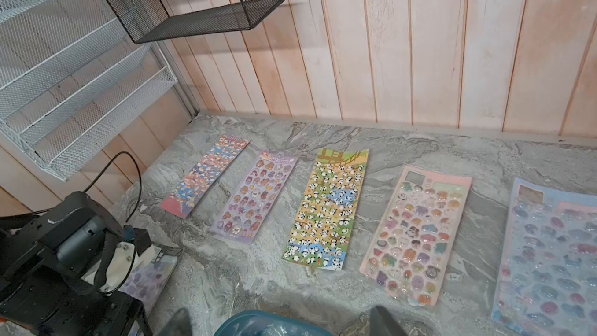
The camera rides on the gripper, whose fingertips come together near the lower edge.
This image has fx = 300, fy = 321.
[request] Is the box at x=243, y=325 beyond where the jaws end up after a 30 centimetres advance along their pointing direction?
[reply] no
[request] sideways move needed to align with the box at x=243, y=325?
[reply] Around 4.9 centimetres to the left.
